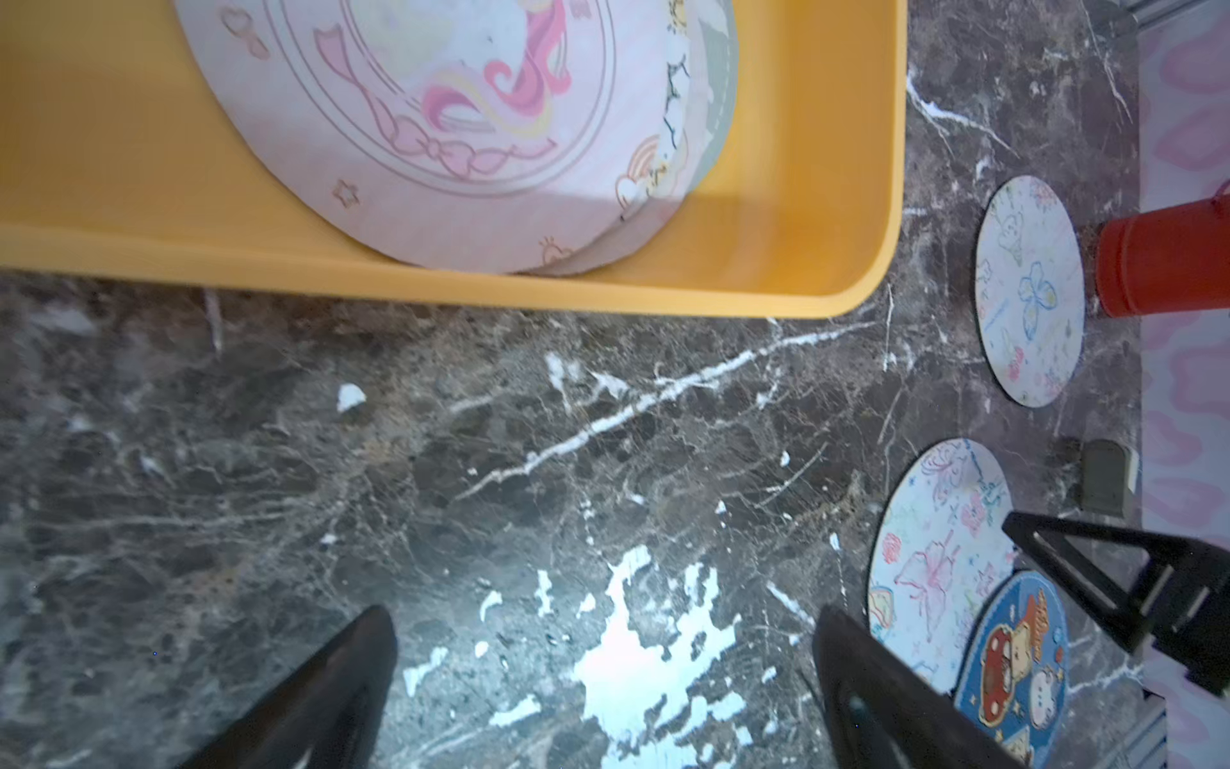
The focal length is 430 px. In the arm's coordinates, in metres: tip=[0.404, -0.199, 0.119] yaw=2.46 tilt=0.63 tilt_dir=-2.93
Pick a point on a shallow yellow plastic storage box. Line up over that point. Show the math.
Shallow yellow plastic storage box: at (138, 193)
Spot straight below the gripper: (502, 506)
Error right in the picture ≈ -0.118 m
Error up in the picture ≈ 0.109 m
Picture right, in the arm's axes = (cos(yaw), sin(yaw)) = (cos(2.46), sin(2.46)) = (-0.777, 0.630)
Picture up, in the arm's axes = (-sin(yaw), cos(yaw)) = (-0.630, -0.777)
Move = error right × picture right + error up × picture up = -0.118 × (-0.777, 0.630) + 0.109 × (-0.630, -0.777) = (0.023, -0.159) m
New position = tip + move = (0.404, -0.199) + (0.023, -0.159) = (0.427, -0.358) m
Length of the move = √(0.023² + (-0.159)²) = 0.161 m
Lined up before the move (within 0.02 m)? 0.161 ≥ 0.02, so no
